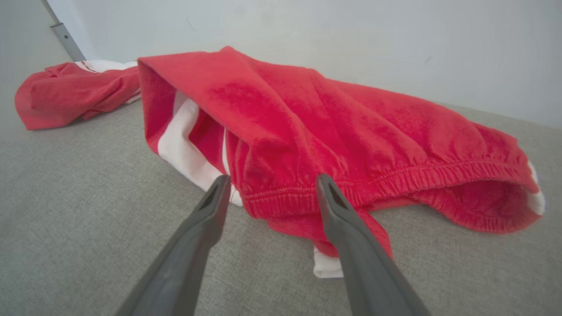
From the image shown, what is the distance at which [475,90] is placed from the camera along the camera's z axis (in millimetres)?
358

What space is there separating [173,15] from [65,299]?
24.58 inches

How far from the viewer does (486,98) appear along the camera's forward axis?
35.7 cm

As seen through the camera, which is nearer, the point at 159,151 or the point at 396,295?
the point at 396,295

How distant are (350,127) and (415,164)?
0.047 m

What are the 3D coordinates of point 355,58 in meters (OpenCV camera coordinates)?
(0.146, -0.196, 0.413)

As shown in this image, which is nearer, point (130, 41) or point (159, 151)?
point (159, 151)

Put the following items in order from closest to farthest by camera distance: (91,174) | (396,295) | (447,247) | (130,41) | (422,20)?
(396,295), (447,247), (91,174), (422,20), (130,41)

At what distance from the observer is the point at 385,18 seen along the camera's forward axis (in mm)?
353

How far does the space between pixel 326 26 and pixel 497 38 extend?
0.269 meters

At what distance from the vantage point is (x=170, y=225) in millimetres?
159

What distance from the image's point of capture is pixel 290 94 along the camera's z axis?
15.3 cm

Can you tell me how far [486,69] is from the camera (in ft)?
1.095

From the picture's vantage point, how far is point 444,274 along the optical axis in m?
0.134

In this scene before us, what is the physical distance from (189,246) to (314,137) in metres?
0.102

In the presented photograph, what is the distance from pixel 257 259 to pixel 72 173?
0.199m

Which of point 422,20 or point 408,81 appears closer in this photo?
point 422,20

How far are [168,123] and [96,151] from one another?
0.110 m

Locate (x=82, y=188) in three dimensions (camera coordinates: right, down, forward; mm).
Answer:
(-177, 26, 185)

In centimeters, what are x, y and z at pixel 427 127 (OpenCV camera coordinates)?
(9.8, -2.1, 14.2)

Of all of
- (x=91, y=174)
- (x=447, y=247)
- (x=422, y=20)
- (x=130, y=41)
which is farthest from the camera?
(x=130, y=41)

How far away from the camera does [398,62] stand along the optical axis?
0.387m

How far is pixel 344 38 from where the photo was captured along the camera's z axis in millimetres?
400
